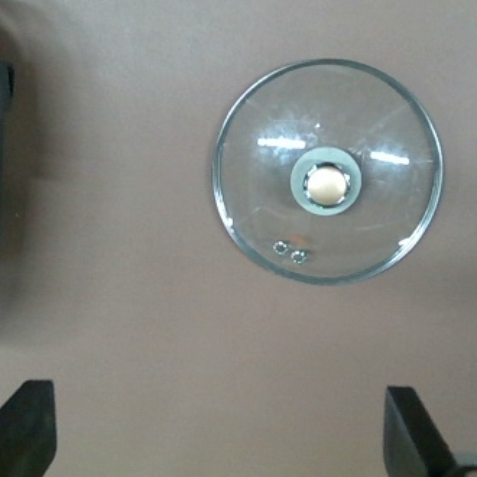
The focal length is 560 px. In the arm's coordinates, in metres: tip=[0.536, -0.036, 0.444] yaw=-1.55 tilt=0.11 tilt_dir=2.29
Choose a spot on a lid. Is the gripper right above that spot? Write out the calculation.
Lid: pixel (327, 161)
Where the gripper would land: (282, 195)
Gap right in the picture ≈ 0.047 m
Gap up in the picture ≈ 0.041 m
Picture right, in the arm's axes = (cos(yaw), sin(yaw)) = (cos(-1.55), sin(-1.55)) = (0.021, -1.000)
Picture up, in the arm's axes = (-sin(yaw), cos(yaw)) = (1.000, 0.021)
Move = gap right × picture right + gap up × picture up = 0.047 × (0.021, -1.000) + 0.041 × (1.000, 0.021) = (0.042, -0.046) m
New position = tip + move = (0.536, -0.036) + (0.042, -0.046) = (0.578, -0.082) m
Length of the move = √(0.042² + (-0.046)²) = 0.062 m
Lined up (within 0.02 m)? 0.062 ≥ 0.02, so no
